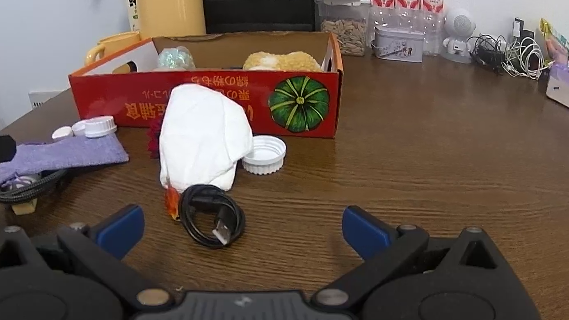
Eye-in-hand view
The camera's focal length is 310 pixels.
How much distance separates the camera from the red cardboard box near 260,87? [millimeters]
291 mm
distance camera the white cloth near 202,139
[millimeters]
258 mm
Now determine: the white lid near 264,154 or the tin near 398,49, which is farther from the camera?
the tin
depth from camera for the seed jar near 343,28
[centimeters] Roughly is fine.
58 cm
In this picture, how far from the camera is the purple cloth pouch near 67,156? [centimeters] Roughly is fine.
27 cm
